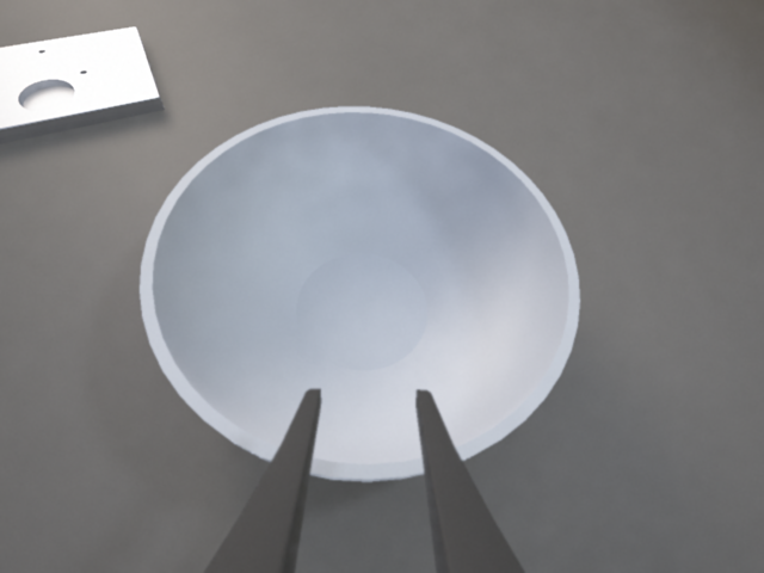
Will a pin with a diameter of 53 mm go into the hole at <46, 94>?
No.
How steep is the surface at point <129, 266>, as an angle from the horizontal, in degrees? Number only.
0
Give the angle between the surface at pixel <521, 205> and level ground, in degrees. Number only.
83
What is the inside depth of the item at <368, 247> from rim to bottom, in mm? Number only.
48
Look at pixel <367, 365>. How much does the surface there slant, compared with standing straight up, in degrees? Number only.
87
